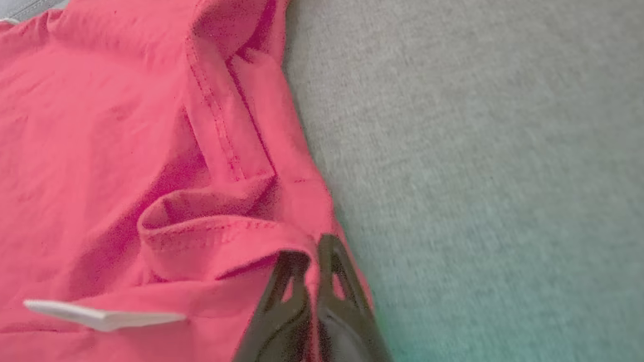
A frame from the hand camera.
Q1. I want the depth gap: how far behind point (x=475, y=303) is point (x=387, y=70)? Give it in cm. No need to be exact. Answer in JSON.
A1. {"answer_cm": 6}

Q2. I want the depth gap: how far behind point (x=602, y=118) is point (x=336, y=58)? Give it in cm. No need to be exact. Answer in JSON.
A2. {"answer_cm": 5}

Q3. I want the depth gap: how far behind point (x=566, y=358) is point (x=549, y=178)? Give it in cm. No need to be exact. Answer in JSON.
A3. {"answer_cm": 3}

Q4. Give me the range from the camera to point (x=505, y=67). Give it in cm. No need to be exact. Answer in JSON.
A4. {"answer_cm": 17}

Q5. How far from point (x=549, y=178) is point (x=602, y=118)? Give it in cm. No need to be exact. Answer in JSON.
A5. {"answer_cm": 3}

